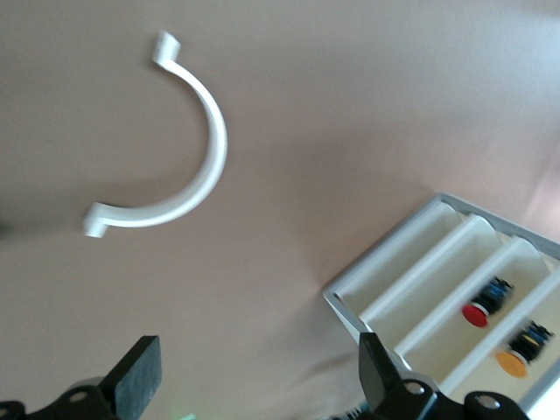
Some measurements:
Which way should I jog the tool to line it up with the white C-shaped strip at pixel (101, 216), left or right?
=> left
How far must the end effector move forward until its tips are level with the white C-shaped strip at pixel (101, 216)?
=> about 16.2 centimeters
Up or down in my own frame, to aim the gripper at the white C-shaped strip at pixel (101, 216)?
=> up
